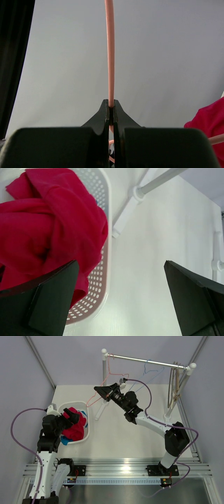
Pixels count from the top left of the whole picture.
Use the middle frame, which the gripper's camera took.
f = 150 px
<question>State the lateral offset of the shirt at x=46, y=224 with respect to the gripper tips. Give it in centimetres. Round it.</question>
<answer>left 9</answer>
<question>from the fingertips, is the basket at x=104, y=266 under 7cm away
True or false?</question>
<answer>False</answer>
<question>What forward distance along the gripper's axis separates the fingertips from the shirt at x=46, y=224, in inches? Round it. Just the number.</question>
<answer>2</answer>
